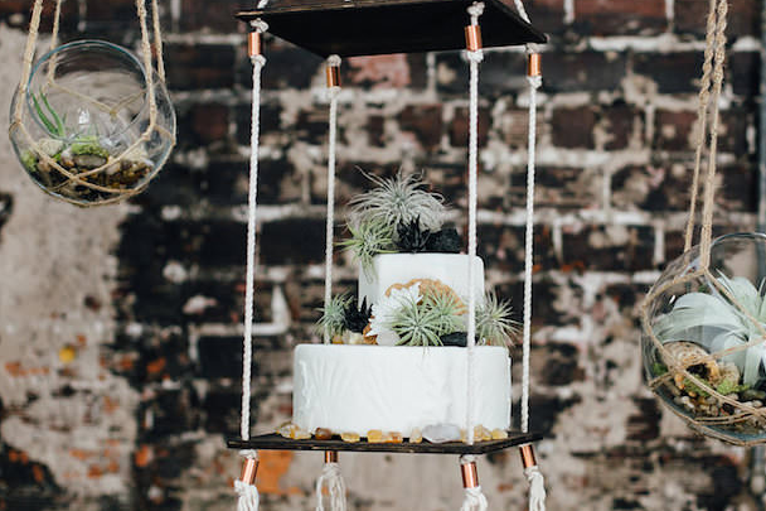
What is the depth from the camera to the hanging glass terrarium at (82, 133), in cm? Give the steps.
Edges: (9, 126), (176, 125)
True size across the line of sight ≈ 19.6 cm
Apparent size = √((176 − 9)² + (126 − 125)²) = 167 px
Focal length ≈ 1010 px
Distance = focal length × true size ÷ apparent size = 1010 × 19.6 ÷ 167 = 118.5 cm
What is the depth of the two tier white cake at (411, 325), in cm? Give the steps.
Edges: (396, 175), (396, 442)
True size across the line of sight ≈ 28.4 cm
Apparent size = 442 − 175 = 267 px
Distance = focal length × true size ÷ apparent size = 1010 × 28.4 ÷ 267 = 107.4 cm
